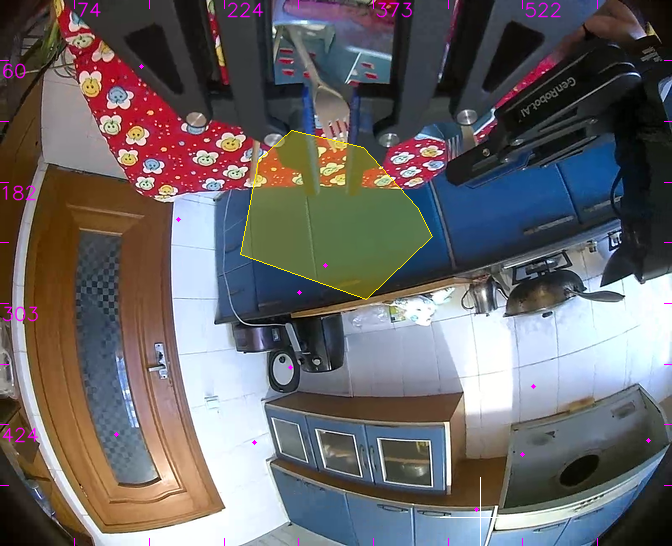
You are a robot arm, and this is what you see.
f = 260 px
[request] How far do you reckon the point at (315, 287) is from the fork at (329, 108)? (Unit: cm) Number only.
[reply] 78.4
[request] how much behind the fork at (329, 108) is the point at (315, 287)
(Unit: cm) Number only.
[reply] 74.8
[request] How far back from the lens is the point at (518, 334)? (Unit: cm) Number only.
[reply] 86.8
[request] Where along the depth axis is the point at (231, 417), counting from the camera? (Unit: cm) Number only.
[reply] 116.8
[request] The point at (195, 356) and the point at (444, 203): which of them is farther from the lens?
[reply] point at (195, 356)
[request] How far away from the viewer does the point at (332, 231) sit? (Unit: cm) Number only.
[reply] 89.2
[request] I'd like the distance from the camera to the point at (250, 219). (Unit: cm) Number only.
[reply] 122.4
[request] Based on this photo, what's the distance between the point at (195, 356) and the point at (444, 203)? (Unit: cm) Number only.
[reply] 134.2
